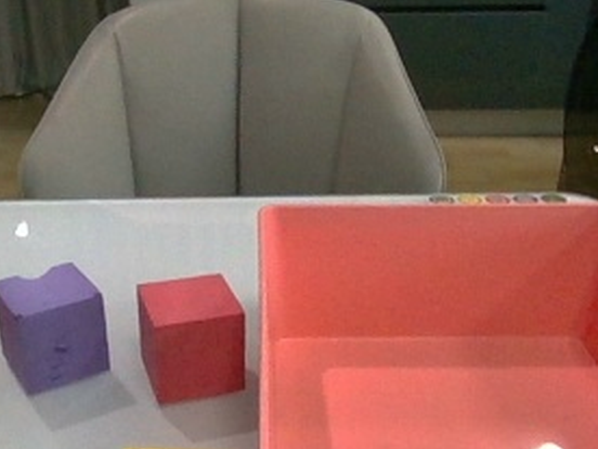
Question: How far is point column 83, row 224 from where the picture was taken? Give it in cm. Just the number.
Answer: 82.2

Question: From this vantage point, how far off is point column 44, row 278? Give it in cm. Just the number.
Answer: 57.6

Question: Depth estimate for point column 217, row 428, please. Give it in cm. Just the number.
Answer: 53.3

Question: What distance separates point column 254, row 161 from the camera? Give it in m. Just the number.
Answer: 1.065

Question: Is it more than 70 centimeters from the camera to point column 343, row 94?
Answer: Yes

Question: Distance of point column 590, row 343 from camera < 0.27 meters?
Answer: No

